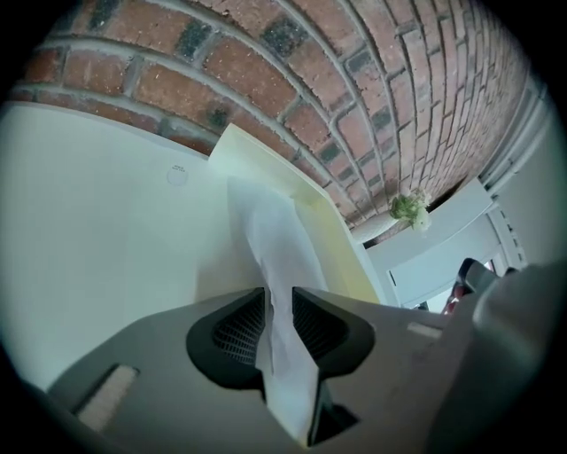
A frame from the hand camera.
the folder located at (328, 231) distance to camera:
8.4 in
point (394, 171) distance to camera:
11.9 in
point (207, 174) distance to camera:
5.5 in
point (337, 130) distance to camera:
7.0 in
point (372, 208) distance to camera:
19.1 in
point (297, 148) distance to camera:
7.7 in
